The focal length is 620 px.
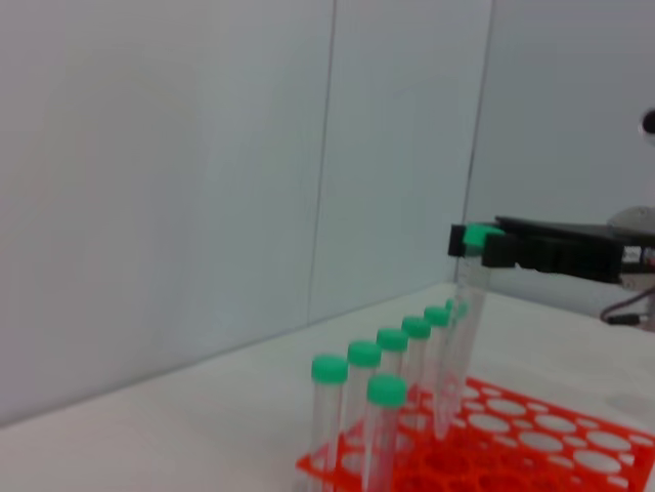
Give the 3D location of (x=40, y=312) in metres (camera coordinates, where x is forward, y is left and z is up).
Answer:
(0.483, 0.215, -0.049)

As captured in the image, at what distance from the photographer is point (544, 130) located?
0.954 m

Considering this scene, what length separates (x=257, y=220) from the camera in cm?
64.9

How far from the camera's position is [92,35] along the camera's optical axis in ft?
1.544

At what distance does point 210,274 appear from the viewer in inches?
24.09

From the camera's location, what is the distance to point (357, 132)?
2.480ft

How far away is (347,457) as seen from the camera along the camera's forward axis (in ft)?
1.262

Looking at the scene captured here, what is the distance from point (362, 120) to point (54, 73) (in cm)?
39.1

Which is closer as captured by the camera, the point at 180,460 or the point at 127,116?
the point at 180,460

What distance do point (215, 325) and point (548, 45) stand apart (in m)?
0.663

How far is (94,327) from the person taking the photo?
1.715ft

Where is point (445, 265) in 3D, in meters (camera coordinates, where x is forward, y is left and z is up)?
(1.024, -0.205, -0.028)

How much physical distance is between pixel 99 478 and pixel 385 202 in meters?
0.523

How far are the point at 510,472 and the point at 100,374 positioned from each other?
1.121 feet

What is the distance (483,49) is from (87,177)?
70.3cm

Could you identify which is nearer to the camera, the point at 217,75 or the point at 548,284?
the point at 217,75

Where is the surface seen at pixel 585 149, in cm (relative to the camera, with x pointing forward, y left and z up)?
(92.3, -38.9, 14.6)

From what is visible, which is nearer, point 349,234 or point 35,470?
point 35,470

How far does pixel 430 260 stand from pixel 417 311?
0.138 metres

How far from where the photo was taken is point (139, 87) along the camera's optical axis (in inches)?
20.06

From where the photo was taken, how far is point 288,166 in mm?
669

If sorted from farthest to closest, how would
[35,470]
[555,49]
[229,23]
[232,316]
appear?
1. [555,49]
2. [232,316]
3. [229,23]
4. [35,470]

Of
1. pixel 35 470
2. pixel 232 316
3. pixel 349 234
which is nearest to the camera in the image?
pixel 35 470
